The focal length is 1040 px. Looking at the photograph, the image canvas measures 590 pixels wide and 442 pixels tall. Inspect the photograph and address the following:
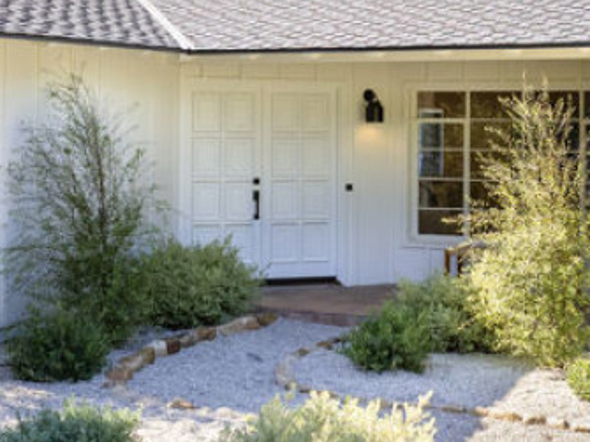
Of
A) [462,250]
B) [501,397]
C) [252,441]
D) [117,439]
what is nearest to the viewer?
[252,441]

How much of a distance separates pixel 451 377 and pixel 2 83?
447 centimetres

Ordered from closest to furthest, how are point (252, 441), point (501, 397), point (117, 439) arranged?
point (252, 441) → point (117, 439) → point (501, 397)

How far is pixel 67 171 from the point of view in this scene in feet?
28.2

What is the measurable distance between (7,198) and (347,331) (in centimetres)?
319

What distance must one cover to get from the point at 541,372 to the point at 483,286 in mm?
768

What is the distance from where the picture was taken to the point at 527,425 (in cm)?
669

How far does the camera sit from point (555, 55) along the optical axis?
8915 mm

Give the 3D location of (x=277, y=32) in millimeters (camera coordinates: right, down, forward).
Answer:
(-169, -1806, 9880)

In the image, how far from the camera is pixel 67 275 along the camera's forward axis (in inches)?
343

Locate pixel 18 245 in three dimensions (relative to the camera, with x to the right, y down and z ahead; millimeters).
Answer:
(-2411, 213, 9053)

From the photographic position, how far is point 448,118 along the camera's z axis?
38.3 feet

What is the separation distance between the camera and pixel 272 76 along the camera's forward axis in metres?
11.3

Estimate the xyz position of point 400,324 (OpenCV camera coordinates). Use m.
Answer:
(0.80, 0.79, 8.03)

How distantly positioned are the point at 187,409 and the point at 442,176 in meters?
5.64

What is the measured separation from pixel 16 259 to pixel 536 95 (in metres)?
5.84

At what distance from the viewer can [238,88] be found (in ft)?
36.7

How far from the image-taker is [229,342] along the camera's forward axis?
29.4 ft

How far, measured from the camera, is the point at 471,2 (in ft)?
32.3

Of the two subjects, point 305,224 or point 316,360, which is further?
point 305,224

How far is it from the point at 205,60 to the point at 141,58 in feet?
2.72

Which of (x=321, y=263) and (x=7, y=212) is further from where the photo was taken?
(x=321, y=263)

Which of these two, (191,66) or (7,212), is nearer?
(7,212)
